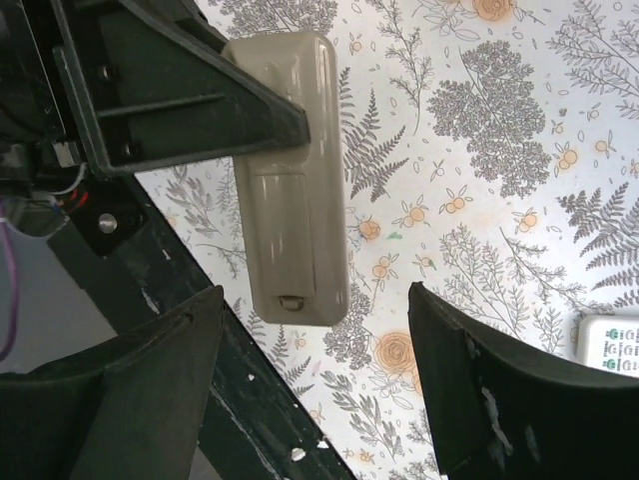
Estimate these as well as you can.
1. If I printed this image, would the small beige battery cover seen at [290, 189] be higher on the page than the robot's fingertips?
Yes.
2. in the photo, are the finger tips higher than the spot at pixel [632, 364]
Yes.
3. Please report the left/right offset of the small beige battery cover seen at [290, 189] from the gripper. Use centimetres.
For the small beige battery cover: 1.1 centimeters left.
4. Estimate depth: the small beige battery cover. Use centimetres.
The depth is 16.7 centimeters.
